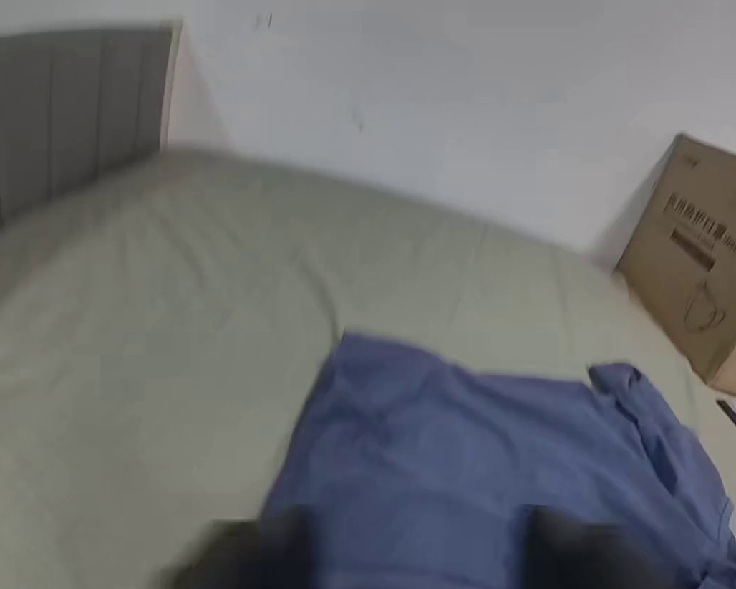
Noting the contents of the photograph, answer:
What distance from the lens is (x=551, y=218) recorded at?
115.5cm

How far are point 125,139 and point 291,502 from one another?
1.017 meters

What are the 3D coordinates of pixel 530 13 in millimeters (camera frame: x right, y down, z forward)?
(403, -774, 876)

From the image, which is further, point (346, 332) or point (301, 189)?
point (301, 189)

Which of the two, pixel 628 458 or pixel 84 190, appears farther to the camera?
pixel 84 190

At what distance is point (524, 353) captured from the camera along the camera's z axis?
0.590 metres

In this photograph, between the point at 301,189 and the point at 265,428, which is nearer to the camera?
the point at 265,428

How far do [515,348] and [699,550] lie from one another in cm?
39.4

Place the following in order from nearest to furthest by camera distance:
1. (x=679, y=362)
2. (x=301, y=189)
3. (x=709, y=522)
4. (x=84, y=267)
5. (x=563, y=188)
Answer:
(x=709, y=522) → (x=84, y=267) → (x=679, y=362) → (x=301, y=189) → (x=563, y=188)

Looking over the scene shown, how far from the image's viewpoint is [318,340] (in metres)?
0.510

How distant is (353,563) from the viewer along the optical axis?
0.895 feet

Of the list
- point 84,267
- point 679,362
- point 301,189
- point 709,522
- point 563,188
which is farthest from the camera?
point 563,188

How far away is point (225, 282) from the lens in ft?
1.876

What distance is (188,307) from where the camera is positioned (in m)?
0.507

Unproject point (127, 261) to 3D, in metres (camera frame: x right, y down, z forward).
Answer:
(-0.371, -0.058, 0.564)

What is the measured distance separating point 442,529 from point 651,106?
1.255m

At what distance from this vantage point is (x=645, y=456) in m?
0.427

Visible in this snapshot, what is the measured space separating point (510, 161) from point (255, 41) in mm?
809

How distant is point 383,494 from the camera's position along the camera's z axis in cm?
33.7

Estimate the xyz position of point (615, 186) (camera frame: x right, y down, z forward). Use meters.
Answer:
(0.747, -0.352, 1.073)

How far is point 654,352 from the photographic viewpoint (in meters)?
0.716

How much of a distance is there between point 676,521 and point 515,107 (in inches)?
41.36

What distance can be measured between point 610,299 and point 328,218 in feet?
2.337
